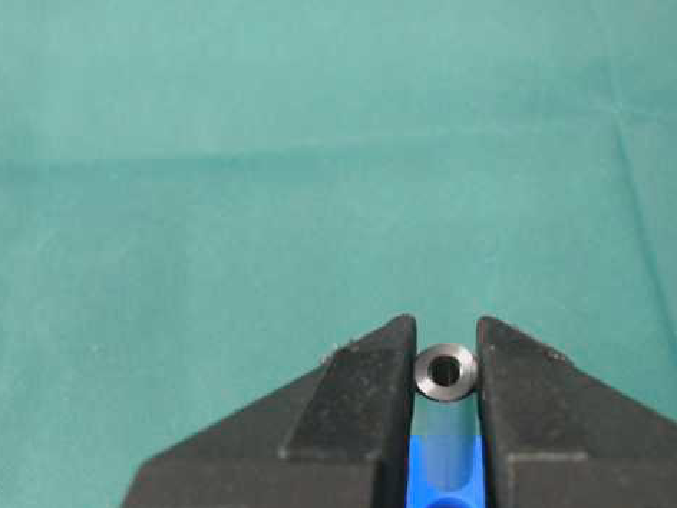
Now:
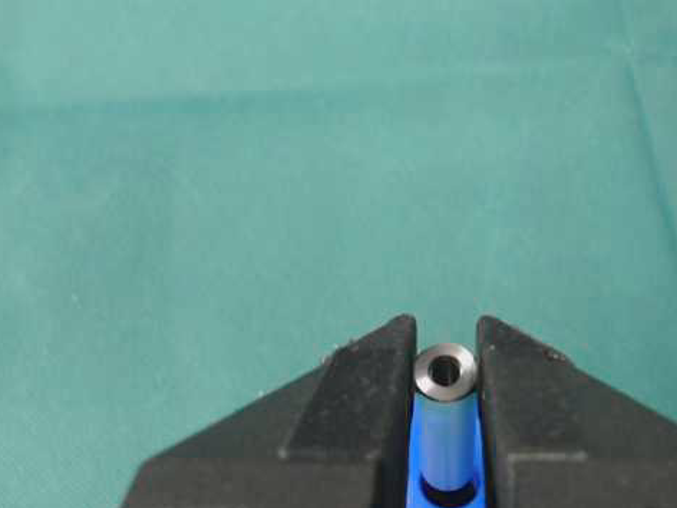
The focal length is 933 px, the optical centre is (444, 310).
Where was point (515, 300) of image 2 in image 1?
hidden
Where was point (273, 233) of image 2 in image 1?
[282, 285]
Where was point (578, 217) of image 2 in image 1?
[570, 270]
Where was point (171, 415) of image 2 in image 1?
hidden
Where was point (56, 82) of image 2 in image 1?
[77, 141]
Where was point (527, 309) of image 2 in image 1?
hidden
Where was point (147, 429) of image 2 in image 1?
hidden
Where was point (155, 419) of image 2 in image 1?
hidden
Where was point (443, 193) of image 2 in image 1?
[443, 247]
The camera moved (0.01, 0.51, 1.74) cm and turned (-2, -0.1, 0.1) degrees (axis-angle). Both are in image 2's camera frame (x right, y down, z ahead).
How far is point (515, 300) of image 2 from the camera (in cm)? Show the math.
In image 1: hidden, so can't triangulate
Depth ≈ 28.3 cm
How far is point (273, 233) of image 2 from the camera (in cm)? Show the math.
In image 1: (282, 285)
Lens distortion: small
With the camera's turn undone = (282, 285) rotated by (2, 0.1, -0.1) degrees = (283, 253)
Shift in y = 253 - 233 = 20 px
Pixels from centre = 253 - 310 = -57 px
Depth = (focal length * move down - pixels from centre * move ahead) / shift = (933 * 0.51 - (-57) * 1.74) / 20 = (475.83 - (-99.18)) / 20 = 575.01 / 20 = 28.8 cm
